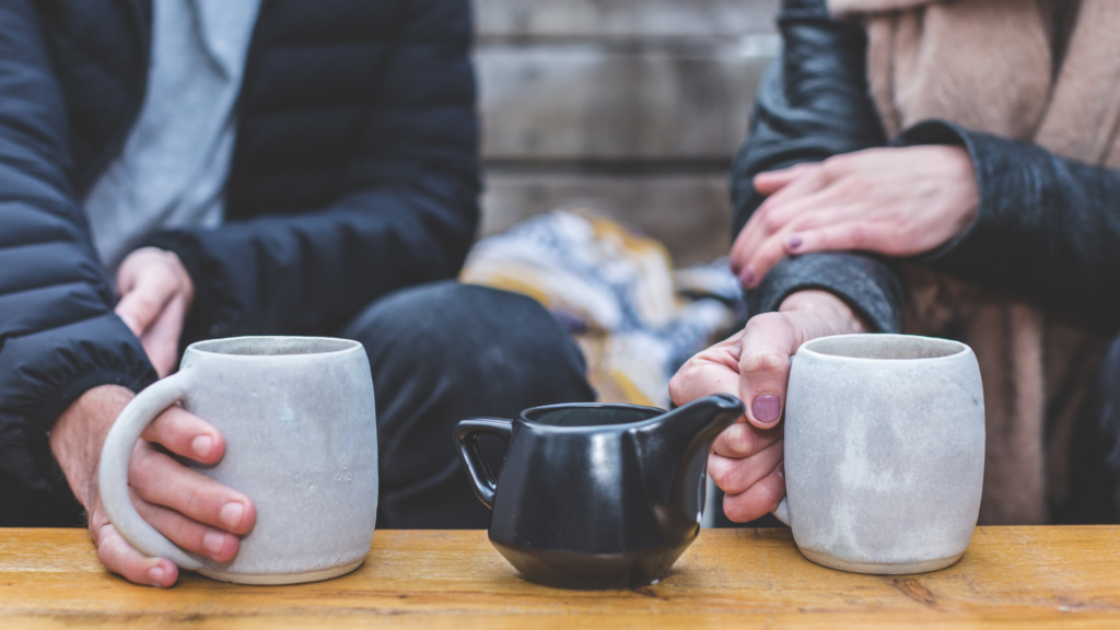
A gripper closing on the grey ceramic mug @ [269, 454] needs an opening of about 0.118 metres.
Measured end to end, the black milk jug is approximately 0.116 metres.
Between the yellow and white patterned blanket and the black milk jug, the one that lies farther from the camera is the yellow and white patterned blanket.
